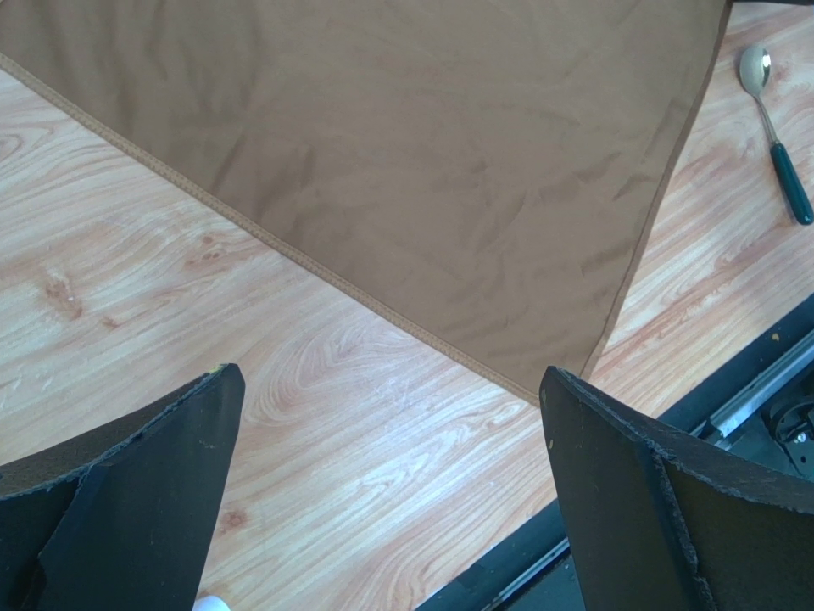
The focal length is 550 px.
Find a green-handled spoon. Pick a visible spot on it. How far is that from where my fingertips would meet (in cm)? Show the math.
Where the fingertips would meet: pixel (390, 381), depth ≈ 14.9 cm
Green-handled spoon: pixel (756, 58), depth ≈ 53.7 cm
Ahead = object depth - fingertip depth = 53.7 - 14.9 = 38.8 cm
Right of the fingertips ≈ 35.9 cm
Down from the fingertips ≈ -26.8 cm
Distance = sqrt(ahead^2 + right^2 + down^2) = sqrt(38.8^2 + 35.9^2 + (-26.8)^2) = 59.3 cm
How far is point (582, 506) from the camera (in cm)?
11.7
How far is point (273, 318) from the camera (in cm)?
36.5
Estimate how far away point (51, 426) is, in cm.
31.6
